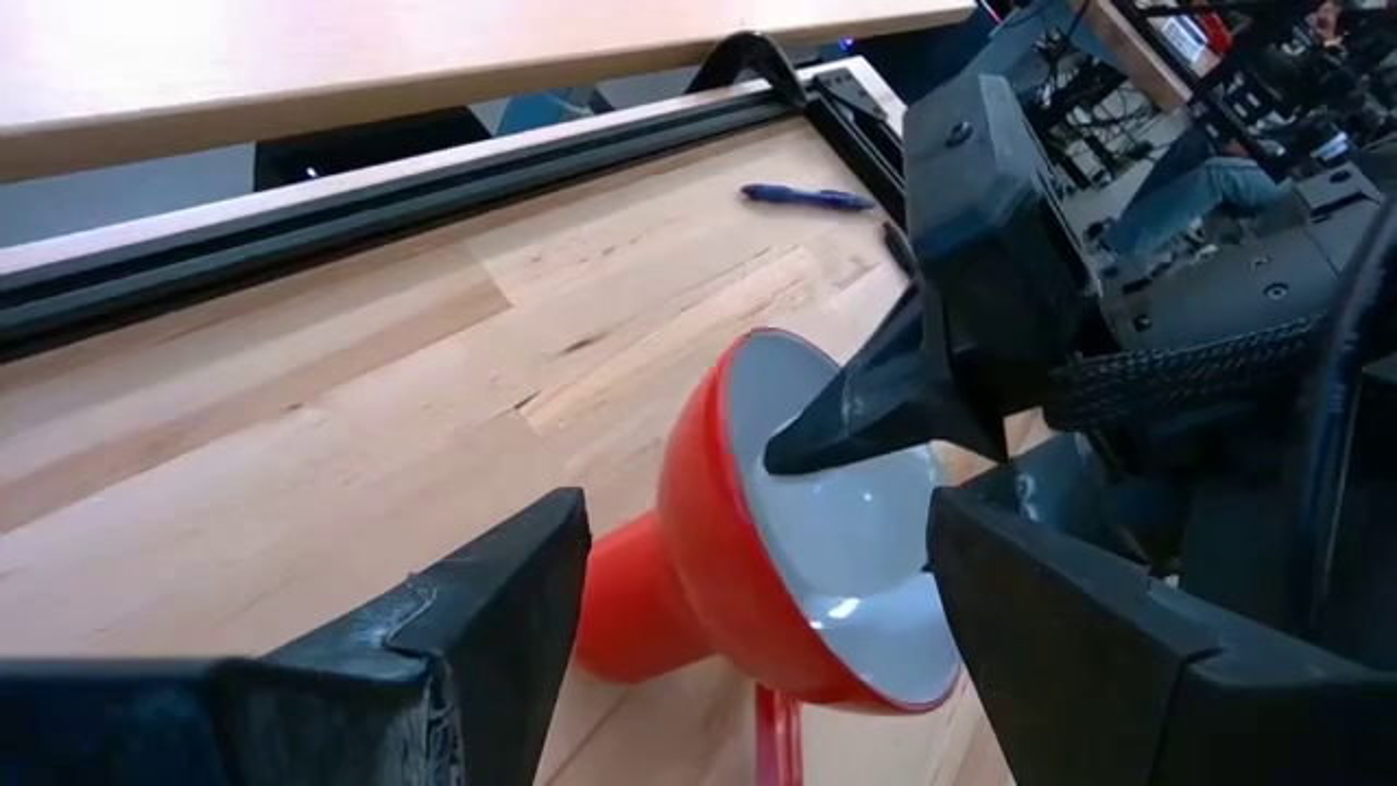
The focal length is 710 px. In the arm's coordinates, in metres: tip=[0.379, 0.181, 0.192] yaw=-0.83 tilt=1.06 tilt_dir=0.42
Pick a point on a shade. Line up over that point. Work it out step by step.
Shade: at (762, 525)
Going straight down, the gripper lands at: (453, 740)
Gap right in the picture ≈ 0.040 m
Gap up in the picture ≈ 0.034 m
Picture right, in the arm's axes = (cos(yaw), sin(yaw)) = (cos(-0.83), sin(-0.83)) = (0.675, -0.738)
Picture up, in the arm's axes = (-sin(yaw), cos(yaw)) = (0.738, 0.675)
Move = gap right × picture right + gap up × picture up = 0.040 × (0.675, -0.738) + 0.034 × (0.738, 0.675) = (0.052, -0.007) m
New position = tip + move = (0.379, 0.181) + (0.052, -0.007) = (0.431, 0.174) m
Length of the move = √(0.052² + (-0.007)²) = 0.052 m
Lined up before moving (within 0.02 m)? 0.052 ≥ 0.02, so no
